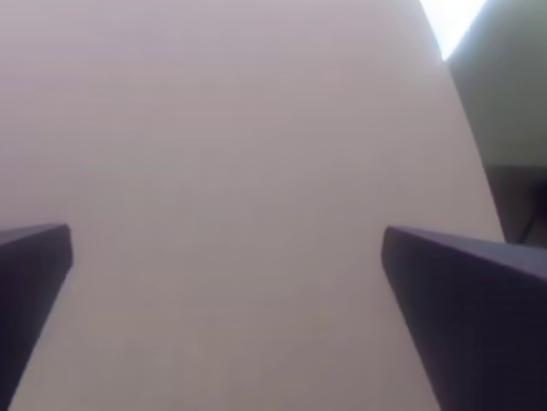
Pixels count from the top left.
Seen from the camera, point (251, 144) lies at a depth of 15.1 in.
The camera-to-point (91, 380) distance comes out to 11.1 in.
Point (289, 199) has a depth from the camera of 14.6 in.
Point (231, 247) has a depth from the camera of 13.5 in.
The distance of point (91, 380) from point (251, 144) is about 8.1 in.
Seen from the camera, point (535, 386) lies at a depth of 2.5 in.
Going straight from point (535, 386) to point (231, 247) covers 11.3 in.
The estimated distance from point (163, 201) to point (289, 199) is 3.5 in.
